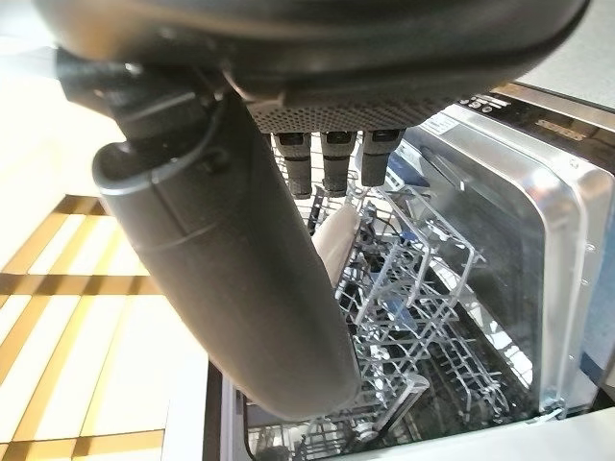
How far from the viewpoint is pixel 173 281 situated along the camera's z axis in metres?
0.060

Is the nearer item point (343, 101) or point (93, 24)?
point (93, 24)

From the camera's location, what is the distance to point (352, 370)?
0.304 feet

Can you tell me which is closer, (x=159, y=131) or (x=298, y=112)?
(x=159, y=131)

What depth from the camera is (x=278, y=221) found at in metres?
0.064

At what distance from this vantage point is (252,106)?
0.066 m

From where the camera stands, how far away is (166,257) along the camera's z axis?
0.057 meters

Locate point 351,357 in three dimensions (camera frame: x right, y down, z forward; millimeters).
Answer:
(14, 37, 93)

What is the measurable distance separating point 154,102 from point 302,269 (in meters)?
0.044

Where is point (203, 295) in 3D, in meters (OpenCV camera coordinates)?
(-0.022, 0.011, 0.061)

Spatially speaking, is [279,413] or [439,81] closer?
[439,81]

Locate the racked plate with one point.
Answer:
(336, 240)

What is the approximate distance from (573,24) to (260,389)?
0.326 ft

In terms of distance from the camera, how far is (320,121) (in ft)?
0.268

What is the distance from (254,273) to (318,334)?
0.028 meters

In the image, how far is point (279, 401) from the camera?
0.080 metres

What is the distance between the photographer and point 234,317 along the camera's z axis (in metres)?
0.065

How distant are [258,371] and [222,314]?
0.067 ft
